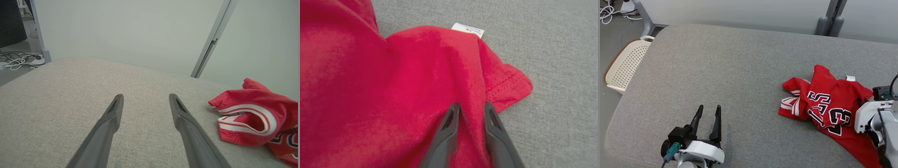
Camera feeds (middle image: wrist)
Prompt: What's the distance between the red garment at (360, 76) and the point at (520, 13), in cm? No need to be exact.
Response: Around 16cm.

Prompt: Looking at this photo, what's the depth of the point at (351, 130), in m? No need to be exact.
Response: Around 0.09m.

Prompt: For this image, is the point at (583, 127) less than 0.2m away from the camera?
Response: Yes.

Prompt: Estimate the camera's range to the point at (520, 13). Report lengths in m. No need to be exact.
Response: Around 0.16m.

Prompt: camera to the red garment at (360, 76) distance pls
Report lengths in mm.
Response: Around 99mm.

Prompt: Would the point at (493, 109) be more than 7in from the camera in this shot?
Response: No.

